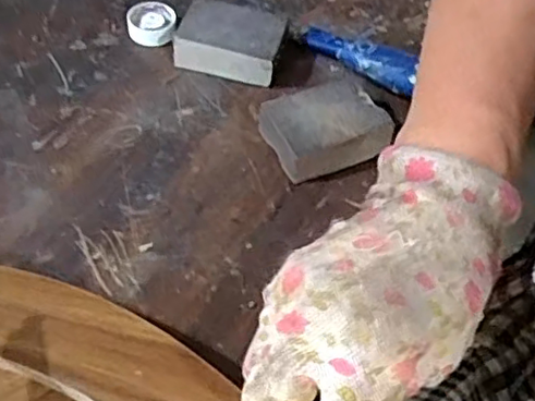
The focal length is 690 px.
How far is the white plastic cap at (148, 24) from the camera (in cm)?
50.0
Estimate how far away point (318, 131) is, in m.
0.421
